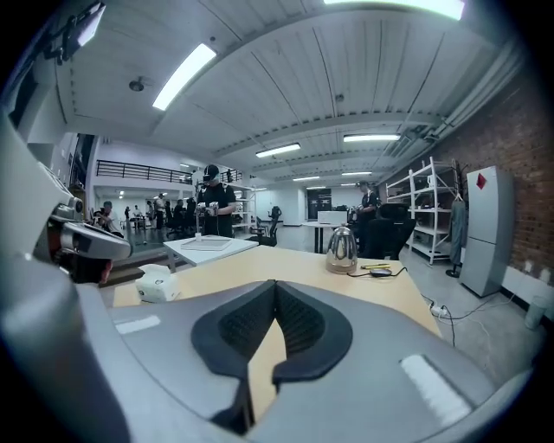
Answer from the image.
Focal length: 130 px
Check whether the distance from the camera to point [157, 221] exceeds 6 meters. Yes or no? No.
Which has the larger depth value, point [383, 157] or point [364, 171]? point [364, 171]
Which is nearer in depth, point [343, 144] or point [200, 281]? point [200, 281]
